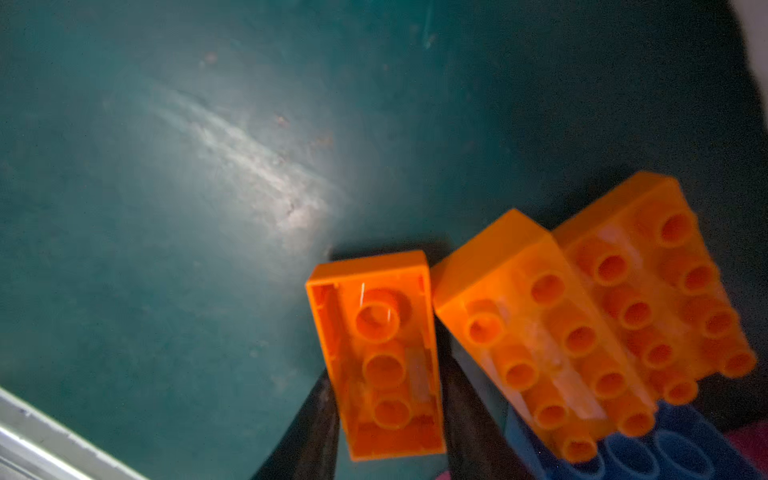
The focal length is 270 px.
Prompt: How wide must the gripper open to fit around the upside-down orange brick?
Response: Probably around 3.1 cm.

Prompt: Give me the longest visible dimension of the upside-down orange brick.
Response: It's about 6.0 cm long.

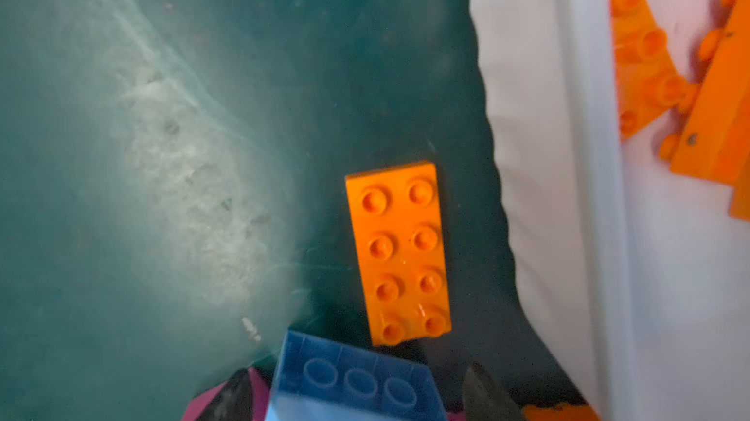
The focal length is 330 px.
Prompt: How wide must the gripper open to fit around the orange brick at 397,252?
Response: Probably around 3.2 cm.

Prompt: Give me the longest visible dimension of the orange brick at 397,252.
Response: It's about 6.4 cm long.

